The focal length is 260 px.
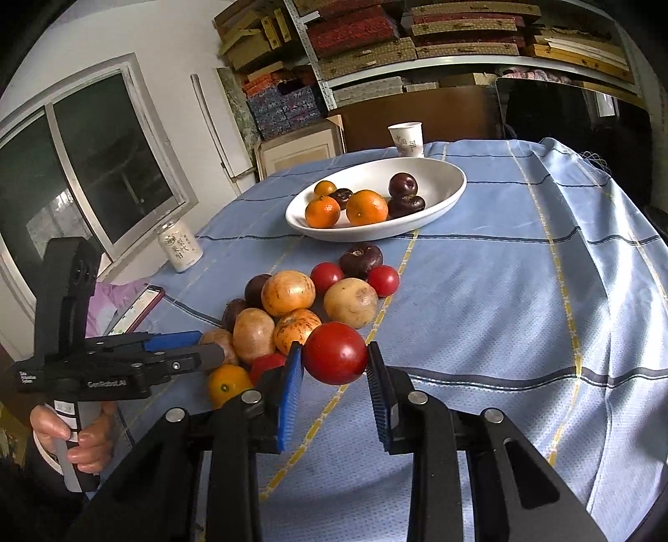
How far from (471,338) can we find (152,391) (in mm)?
302

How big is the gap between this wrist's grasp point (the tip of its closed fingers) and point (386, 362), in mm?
57

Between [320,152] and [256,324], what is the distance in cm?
140.3

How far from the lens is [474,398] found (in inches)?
5.01

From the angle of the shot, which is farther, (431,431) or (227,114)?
(227,114)

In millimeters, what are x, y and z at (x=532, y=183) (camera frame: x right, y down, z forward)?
(306, -157, 290)

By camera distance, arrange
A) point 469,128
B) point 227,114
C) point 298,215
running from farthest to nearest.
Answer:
point 227,114 > point 469,128 > point 298,215

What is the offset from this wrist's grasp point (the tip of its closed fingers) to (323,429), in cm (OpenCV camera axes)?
(-0.9, 5.4, 1.4)

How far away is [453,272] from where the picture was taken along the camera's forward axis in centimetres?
21.5

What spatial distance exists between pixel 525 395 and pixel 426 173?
0.35 m

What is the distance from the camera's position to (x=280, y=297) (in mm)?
192

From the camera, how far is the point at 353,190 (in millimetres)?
418

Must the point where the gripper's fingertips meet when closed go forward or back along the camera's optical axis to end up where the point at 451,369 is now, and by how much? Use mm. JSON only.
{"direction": "forward", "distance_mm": 21}

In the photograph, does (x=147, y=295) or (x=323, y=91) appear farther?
(x=323, y=91)

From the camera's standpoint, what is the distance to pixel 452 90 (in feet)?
2.91

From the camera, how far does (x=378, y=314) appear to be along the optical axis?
0.21 m

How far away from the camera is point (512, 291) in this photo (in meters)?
0.17

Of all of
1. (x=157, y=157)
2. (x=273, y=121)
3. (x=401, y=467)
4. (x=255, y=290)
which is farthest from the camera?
(x=273, y=121)

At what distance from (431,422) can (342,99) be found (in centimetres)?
156.9

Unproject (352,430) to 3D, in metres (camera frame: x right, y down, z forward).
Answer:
(0.010, 0.089, 0.138)

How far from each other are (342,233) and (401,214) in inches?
3.17

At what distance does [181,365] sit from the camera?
0.14 m

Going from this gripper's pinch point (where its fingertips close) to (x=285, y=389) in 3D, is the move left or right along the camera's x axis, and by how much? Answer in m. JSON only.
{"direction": "left", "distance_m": 0.019}

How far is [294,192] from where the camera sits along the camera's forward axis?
54.0 cm

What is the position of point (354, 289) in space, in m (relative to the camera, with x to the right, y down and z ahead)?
(0.014, 0.004, 0.196)

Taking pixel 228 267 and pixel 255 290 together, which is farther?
pixel 228 267

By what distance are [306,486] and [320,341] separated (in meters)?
0.09
